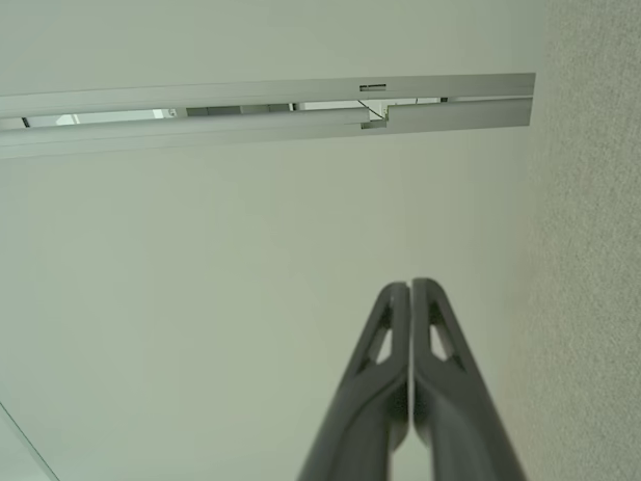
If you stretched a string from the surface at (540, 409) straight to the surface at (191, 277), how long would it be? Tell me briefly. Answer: The distance is about 25.3 inches.
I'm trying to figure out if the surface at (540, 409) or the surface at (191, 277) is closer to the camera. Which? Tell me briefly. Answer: That's the surface at (540, 409).
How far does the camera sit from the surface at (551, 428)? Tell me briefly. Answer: 13.8 inches or so.
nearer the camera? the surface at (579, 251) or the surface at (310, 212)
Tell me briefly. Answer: The surface at (579, 251), I think.
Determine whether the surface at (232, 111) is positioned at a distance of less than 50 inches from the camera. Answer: yes
